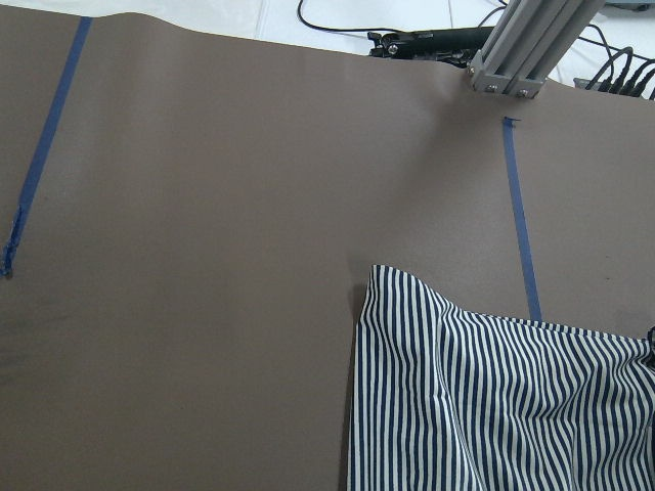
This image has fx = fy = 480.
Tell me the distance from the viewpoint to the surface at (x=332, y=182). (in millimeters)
About 403 mm.
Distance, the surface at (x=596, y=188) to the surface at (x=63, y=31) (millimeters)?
About 506 mm.
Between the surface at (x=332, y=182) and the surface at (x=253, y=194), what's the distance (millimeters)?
About 67 mm.
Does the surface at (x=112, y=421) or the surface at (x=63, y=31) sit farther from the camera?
The surface at (x=63, y=31).
